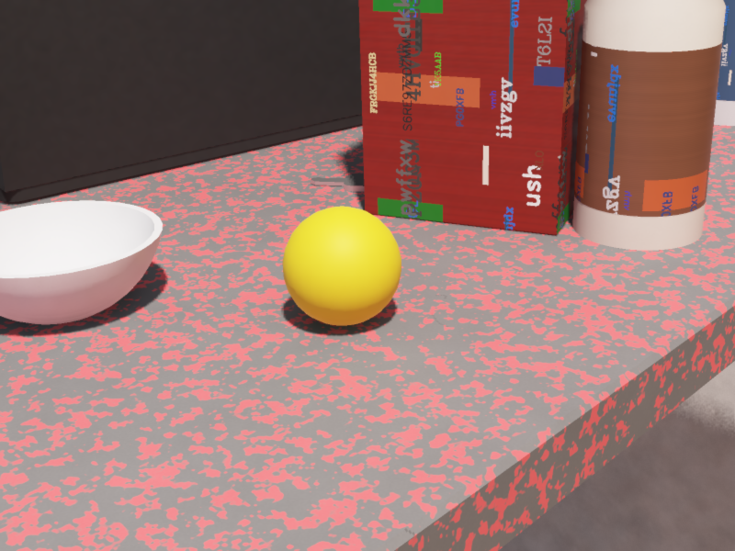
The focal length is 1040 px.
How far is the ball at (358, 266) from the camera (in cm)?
36.1
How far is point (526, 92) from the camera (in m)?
0.438
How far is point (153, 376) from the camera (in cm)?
34.5
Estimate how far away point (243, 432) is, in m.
0.310
